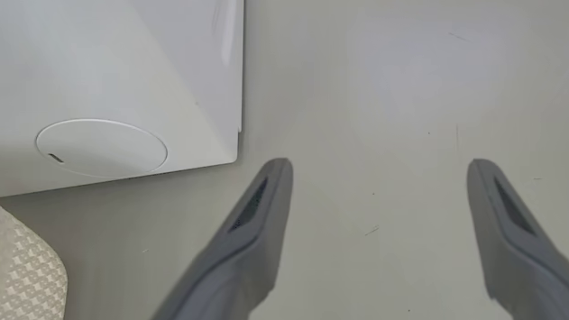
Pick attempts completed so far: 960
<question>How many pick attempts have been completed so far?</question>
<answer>So far, 960 pick attempts have been completed.</answer>
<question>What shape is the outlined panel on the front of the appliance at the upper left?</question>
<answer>The outlined panel looks like an oval.</answer>
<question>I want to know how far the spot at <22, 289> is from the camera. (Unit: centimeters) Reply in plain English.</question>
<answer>Looks like 38.4 cm.</answer>
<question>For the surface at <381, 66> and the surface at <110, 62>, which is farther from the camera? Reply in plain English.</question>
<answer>The surface at <381, 66> is more distant.</answer>
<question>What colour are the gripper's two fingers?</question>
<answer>Grey</answer>
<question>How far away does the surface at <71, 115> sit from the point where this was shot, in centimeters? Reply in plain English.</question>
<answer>37.7 cm or so.</answer>
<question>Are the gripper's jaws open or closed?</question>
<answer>Open</answer>
